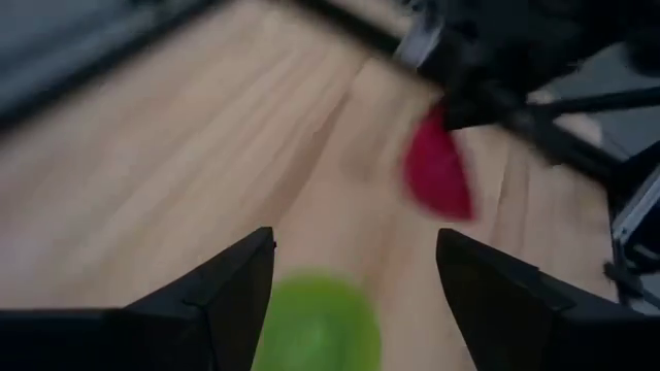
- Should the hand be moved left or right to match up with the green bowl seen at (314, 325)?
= left
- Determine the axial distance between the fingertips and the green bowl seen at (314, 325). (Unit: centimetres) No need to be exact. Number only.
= 16
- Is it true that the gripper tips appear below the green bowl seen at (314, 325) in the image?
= no
